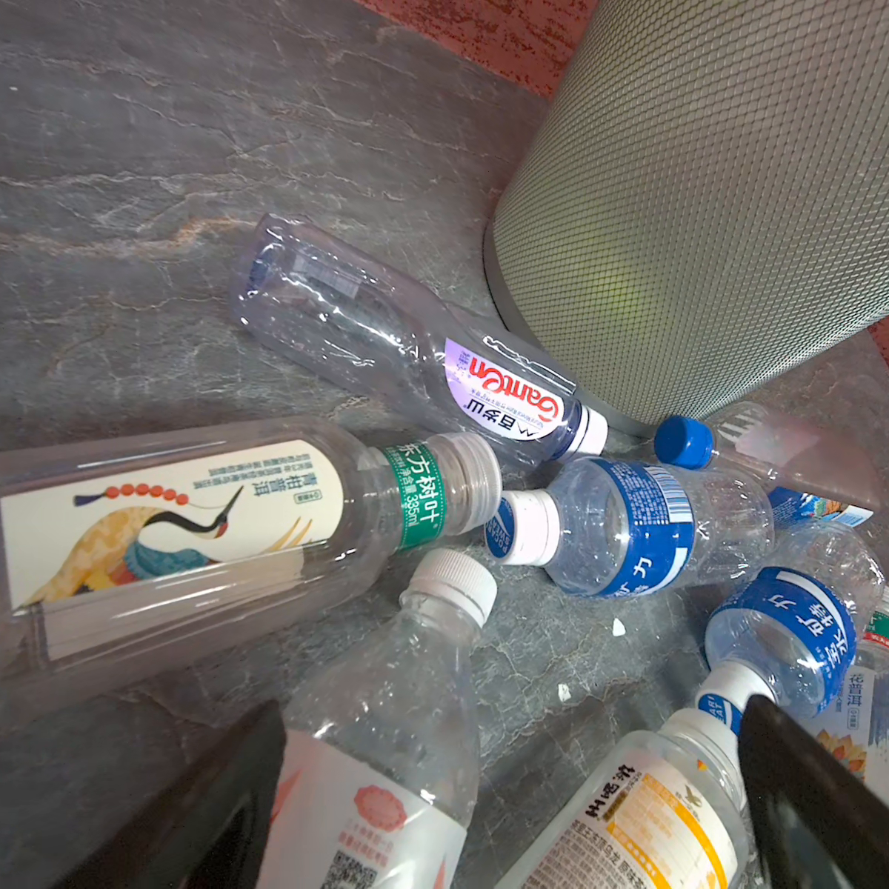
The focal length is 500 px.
Prompt: Is the pink-labelled bottle near (373, 768) located left or right of the gripper in the camera view?
Response: Left.

Prompt: If the robot picked up the yellow-labelled bottle near (644, 816), would it need to carry it left or right to reach the pink-labelled bottle near (373, 768)?
Response: Left.

